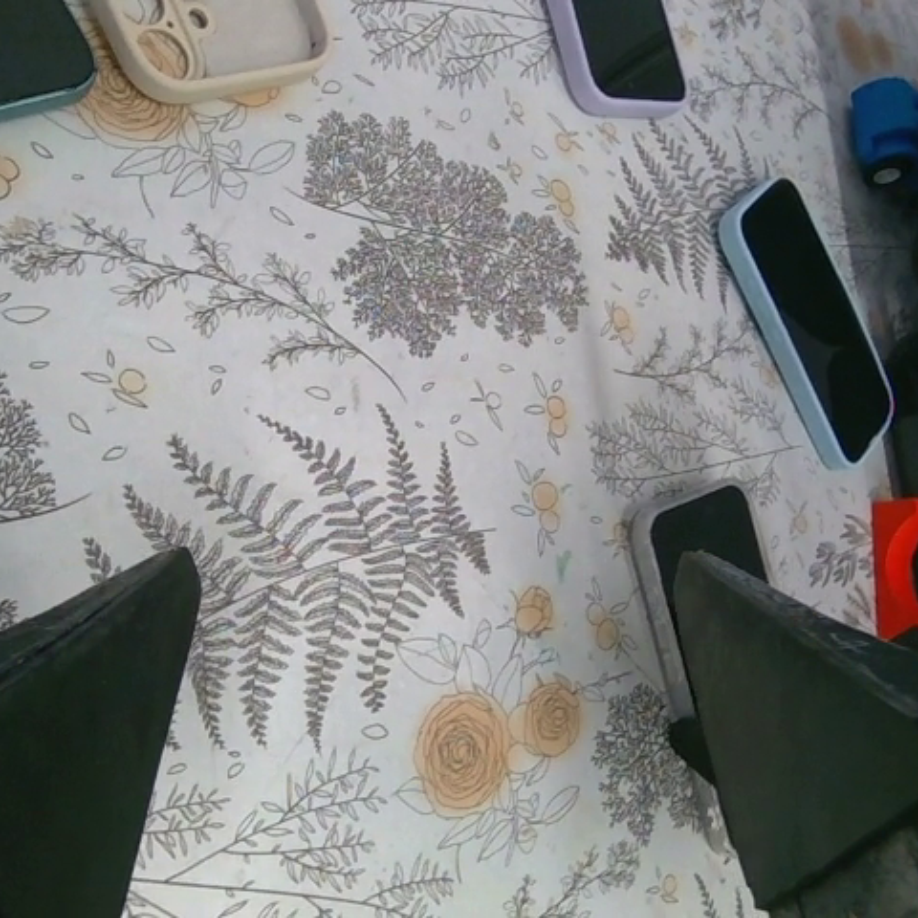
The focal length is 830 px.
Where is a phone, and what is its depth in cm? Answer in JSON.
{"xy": [785, 268], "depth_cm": 41.7}
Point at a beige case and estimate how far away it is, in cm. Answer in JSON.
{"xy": [203, 48], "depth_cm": 25.8}
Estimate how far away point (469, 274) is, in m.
0.31
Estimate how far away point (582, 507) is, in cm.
32.6
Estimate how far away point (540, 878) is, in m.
0.29
